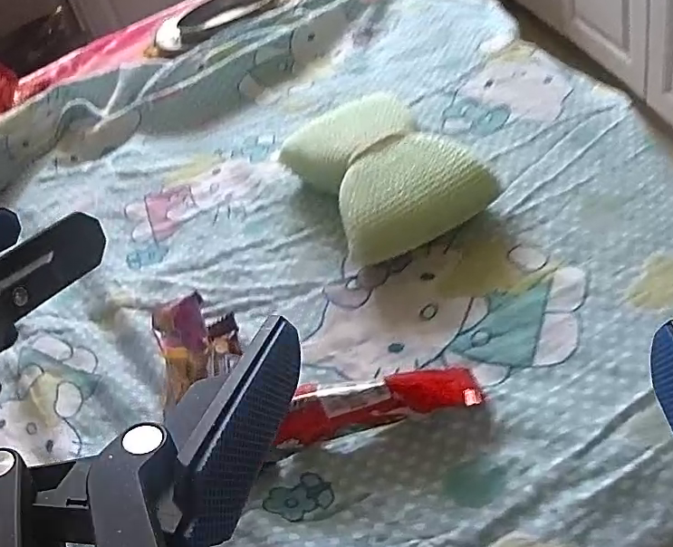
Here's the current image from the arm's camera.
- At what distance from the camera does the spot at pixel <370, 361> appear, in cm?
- 24.8 cm.
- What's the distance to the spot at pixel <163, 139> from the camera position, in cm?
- 43.6 cm.
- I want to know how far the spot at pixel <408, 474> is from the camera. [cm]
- 20.7 cm.
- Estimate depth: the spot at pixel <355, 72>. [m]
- 0.417 m.
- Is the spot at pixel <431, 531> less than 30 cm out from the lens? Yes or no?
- Yes.
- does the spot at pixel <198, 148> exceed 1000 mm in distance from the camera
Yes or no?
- No.
